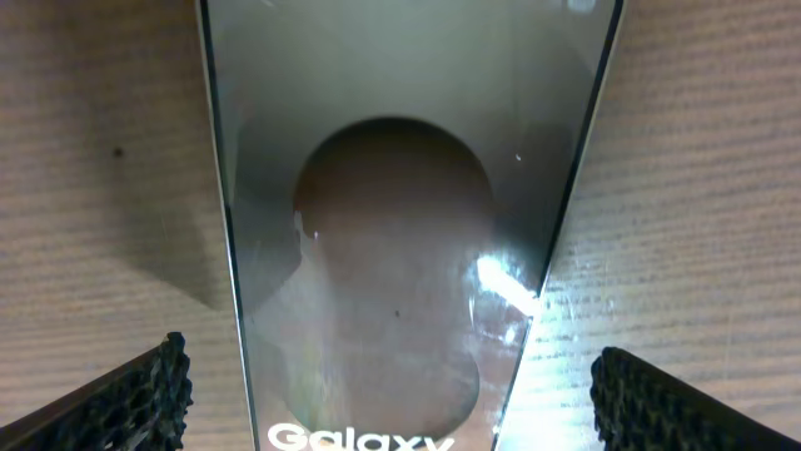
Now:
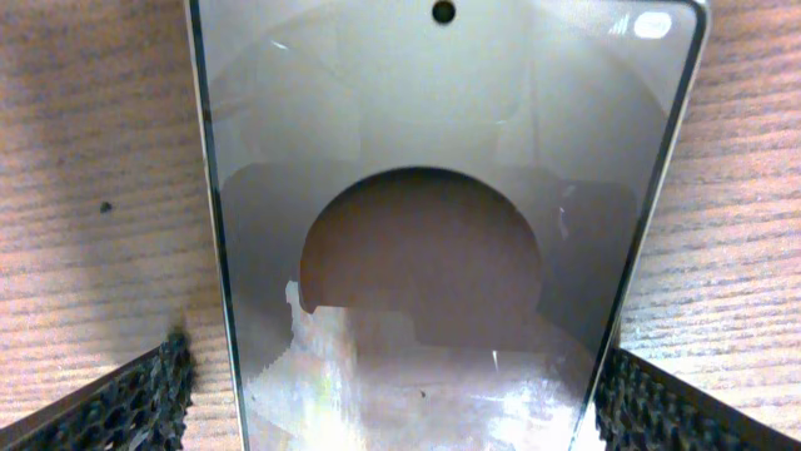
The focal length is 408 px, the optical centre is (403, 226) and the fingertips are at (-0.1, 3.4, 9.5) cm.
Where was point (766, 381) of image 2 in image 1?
[680, 305]
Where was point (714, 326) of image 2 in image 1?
[638, 258]
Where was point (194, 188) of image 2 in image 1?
[196, 136]
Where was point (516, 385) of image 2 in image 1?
[475, 307]
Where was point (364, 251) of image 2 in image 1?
[347, 192]
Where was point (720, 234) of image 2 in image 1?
[643, 181]
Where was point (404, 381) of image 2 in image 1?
[381, 305]
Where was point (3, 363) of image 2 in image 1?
[25, 294]
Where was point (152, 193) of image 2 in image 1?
[159, 140]
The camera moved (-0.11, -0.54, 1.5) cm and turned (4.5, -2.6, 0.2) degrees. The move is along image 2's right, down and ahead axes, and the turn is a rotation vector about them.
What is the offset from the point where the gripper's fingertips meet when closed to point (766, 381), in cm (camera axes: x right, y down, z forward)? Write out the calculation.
Match in image 1: (680, 305)
Lens distortion: small
With the camera's turn undone = (680, 305) rotated by (-4.5, 2.6, -0.2) degrees = (714, 341)
Parallax in x = 714 − 766 = -52 px
Pixels from centre = 714 − 403 = 311 px
Depth = (focal length × move right − pixels from centre × move ahead) / parallax = (408 × (-0.11) − 311 × 1.5) / (-52) = (-44.88 − 466.5) / (-52) = -511.38 / (-52) = 9.8 cm
Right of the camera ≈ 8.9 cm
Down from the camera ≈ 3.8 cm
From the fingertips = (right, down, depth) − fingertips = (8.9, 3.8, 9.8) − (-0.1, 3.4, 9.5) = (9.0, 0.4, 0.3) cm
Would the fingertips close on that exact spot? no
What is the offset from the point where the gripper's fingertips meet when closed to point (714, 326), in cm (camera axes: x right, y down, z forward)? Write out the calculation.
Match in image 1: (638, 258)
Lens distortion: small
With the camera's turn undone = (638, 258) rotated by (-4.5, 2.6, -0.2) degrees = (666, 291)
Parallax in x = 666 − 714 = -48 px
Pixels from centre = 666 − 403 = 263 px
Depth = (focal length × move right − pixels from centre × move ahead) / parallax = (408 × (-0.11) − 263 × 1.5) / (-48) = (-44.88 − 394.5) / (-48) = -439.38 / (-48) = 9.2 cm
Right of the camera = (x − centre x) × depth / focal length = (714 − 403) × 9.2 / 408 = 7.0 cm
Down from the camera = (y − centre y) × depth / focal length = (326 − 226) × 9.2 / 408 = 2.3 cm
From the fingertips = (right, down, depth) − fingertips = (7.0, 2.3, 9.2) − (-0.1, 3.4, 9.5) = (7.1, -1.1, -0.3) cm
Would the fingertips close on that exact spot? no
